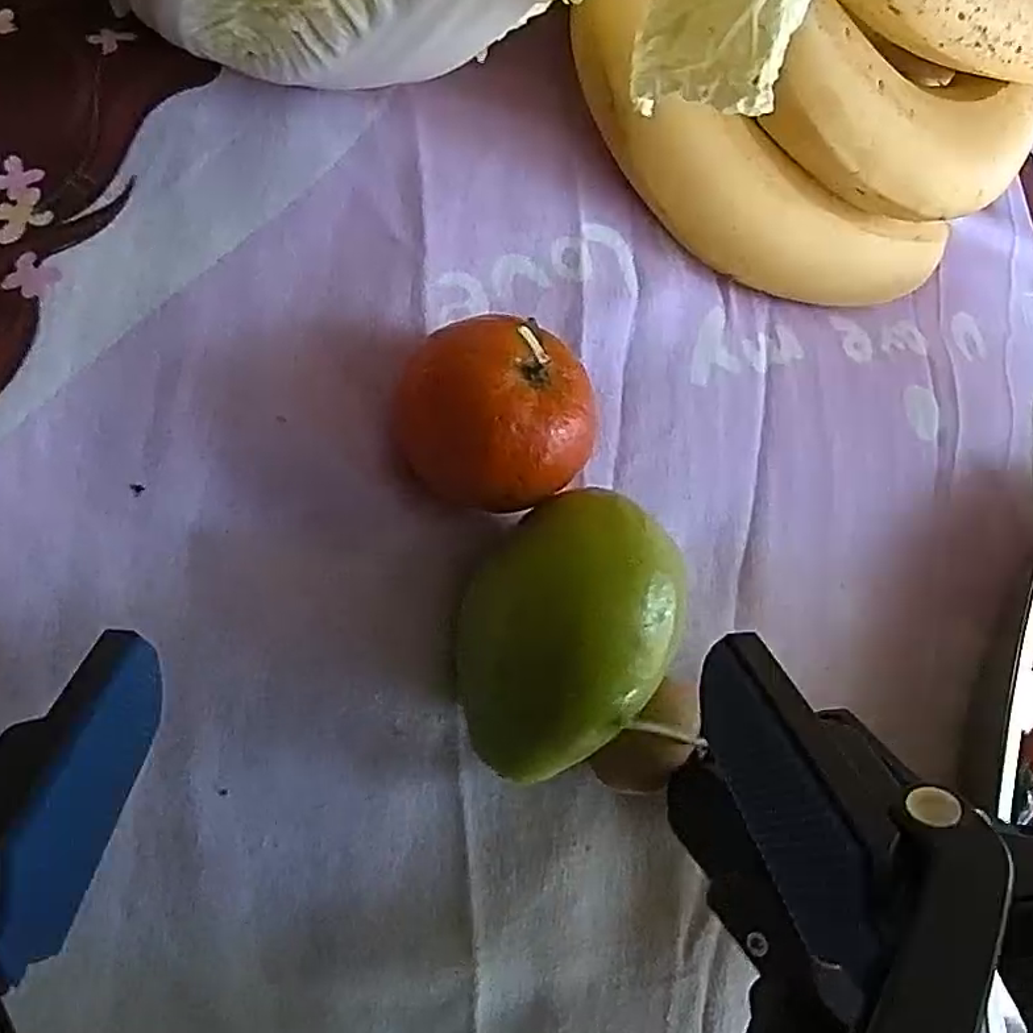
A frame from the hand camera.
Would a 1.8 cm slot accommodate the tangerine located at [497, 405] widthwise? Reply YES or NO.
NO
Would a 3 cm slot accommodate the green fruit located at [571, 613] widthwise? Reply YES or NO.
NO
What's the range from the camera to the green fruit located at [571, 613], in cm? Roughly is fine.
13 cm
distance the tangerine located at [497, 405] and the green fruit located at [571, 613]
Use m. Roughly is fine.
0.04 m
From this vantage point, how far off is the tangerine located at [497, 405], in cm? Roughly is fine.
14 cm
